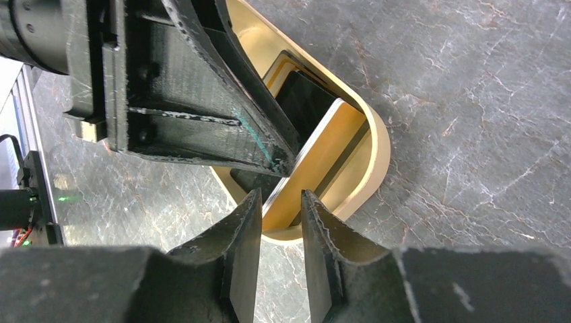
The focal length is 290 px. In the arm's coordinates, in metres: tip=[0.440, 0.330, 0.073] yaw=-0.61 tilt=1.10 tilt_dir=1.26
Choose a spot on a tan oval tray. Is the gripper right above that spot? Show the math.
Tan oval tray: at (365, 181)
Spot straight below the gripper: (291, 195)
Error right in the picture ≈ 0.039 m
Error up in the picture ≈ 0.007 m
Picture right, in the arm's axes = (cos(yaw), sin(yaw)) = (cos(-0.61), sin(-0.61)) = (0.820, -0.573)
Picture up, in the arm's axes = (-sin(yaw), cos(yaw)) = (0.573, 0.820)
Move = error right * picture right + error up * picture up = 0.039 * (0.820, -0.573) + 0.007 * (0.573, 0.820) = (0.036, -0.017) m
Target = tip + move = (0.440, 0.330) + (0.036, -0.017) = (0.476, 0.313) m
Length of the move = sqrt(0.036^2 + (-0.017)^2) = 0.040 m
Lined up (within 0.02 m)? 0.040 >= 0.02, so no
